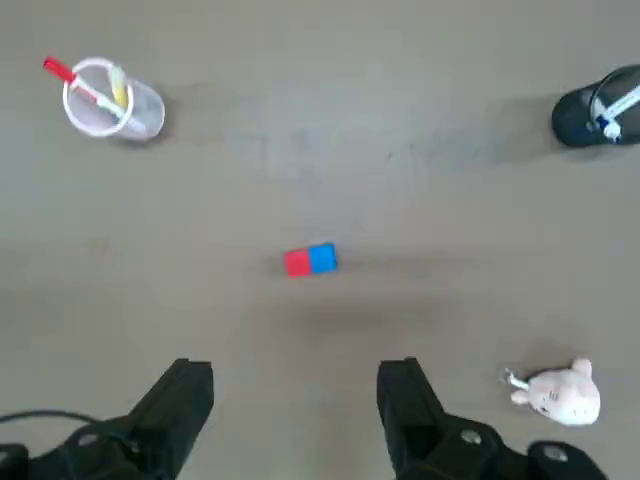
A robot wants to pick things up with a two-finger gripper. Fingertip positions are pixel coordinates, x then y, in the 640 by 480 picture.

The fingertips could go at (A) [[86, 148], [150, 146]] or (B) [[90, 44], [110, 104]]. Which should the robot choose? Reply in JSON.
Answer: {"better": "B", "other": "slips"}

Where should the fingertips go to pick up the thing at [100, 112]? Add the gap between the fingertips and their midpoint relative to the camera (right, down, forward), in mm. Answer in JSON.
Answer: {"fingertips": [[55, 85], [124, 63]], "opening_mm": 89, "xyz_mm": [-274, -199, 449]}

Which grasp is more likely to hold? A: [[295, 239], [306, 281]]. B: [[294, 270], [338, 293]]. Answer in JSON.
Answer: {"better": "A", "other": "finger_hits_object"}

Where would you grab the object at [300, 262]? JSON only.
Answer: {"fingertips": [[307, 239], [314, 276]]}

